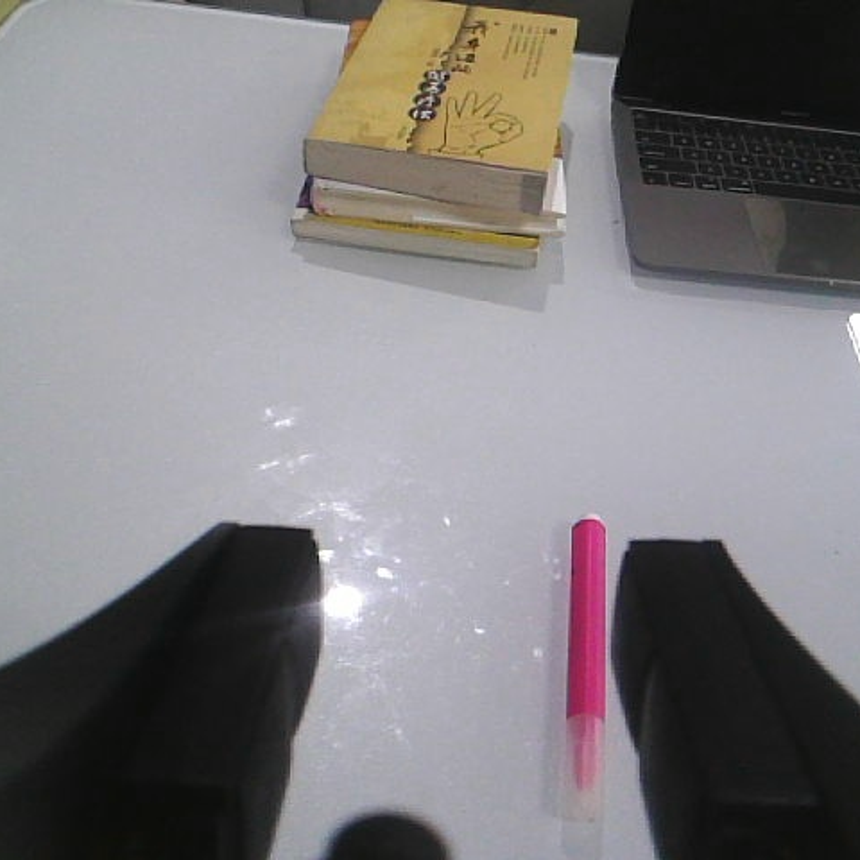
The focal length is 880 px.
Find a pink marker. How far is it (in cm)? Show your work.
Pixel: (590, 536)
Endpoints: (581, 819), (592, 517)
Size in the image = sqrt((592 - 581)^2 + (819 - 517)^2) = 302 px
Actual size ≈ 12.7 cm
Depth = focal length * actual size / size in the image = 880 * 12.7 / 302 = 37.0 cm
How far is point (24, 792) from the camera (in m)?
0.06
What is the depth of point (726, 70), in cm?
68.9
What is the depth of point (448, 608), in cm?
38.6
